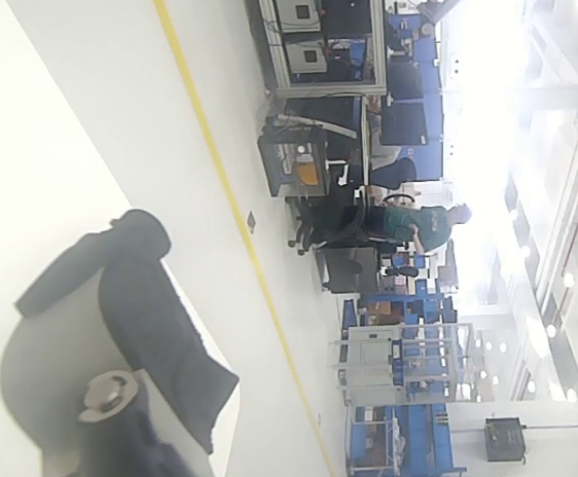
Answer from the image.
What is the distance between the camera and the surface at (x=470, y=315)? I need it in feet. Just the number.
21.2
Length of the straight line joining the surface at (x=233, y=231) and the surface at (x=460, y=368)? I need it in feet. Just the number.
15.3
Could you check if the surface at (x=396, y=302) is closer to the camera than 12 ft?
no
